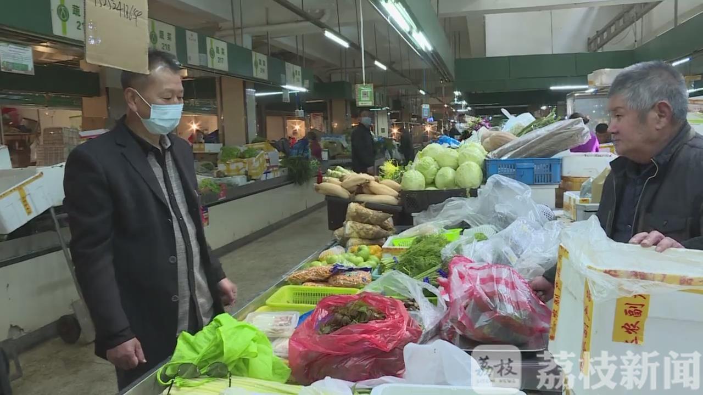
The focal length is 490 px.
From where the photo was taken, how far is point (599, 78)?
773cm

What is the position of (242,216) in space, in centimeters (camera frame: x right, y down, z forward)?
(-166, 30, 746)

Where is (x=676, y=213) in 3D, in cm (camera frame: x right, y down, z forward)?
(105, 5, 158)

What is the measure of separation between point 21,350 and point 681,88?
4.59m

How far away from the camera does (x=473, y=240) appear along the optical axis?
2.40m

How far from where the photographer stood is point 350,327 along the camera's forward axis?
143 centimetres

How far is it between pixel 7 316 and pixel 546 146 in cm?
421

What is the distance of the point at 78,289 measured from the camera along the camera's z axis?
3.89 metres

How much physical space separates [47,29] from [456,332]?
397cm

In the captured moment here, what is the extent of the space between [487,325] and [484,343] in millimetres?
65

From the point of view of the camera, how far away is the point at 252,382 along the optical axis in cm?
131

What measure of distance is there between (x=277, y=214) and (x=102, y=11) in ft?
23.9

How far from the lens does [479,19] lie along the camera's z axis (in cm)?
1162

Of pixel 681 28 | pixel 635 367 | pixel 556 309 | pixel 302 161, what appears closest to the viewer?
pixel 635 367

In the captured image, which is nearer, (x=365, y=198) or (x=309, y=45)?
(x=365, y=198)

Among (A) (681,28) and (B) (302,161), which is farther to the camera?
(B) (302,161)

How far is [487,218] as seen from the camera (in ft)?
9.96

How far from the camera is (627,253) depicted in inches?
41.9

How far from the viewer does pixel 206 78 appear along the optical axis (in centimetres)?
1066

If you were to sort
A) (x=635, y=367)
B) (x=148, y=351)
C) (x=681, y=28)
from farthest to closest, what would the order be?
1. (x=681, y=28)
2. (x=148, y=351)
3. (x=635, y=367)

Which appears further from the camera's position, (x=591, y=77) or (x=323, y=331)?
(x=591, y=77)

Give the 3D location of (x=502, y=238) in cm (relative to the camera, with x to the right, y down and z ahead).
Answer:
(73, 20, 237)

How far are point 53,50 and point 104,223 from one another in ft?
23.7
